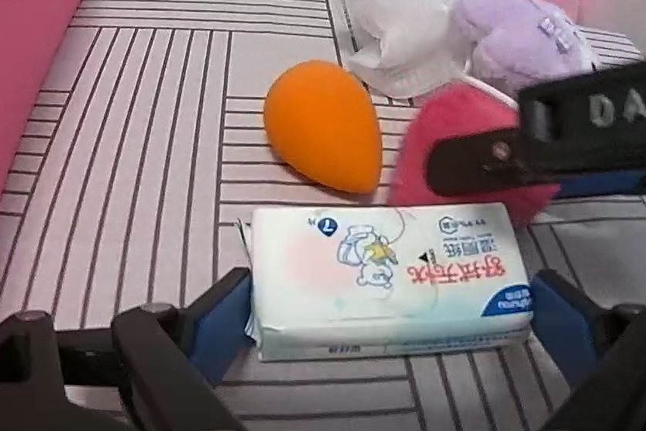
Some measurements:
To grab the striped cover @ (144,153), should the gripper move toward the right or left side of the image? left
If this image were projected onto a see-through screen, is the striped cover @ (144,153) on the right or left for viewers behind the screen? right
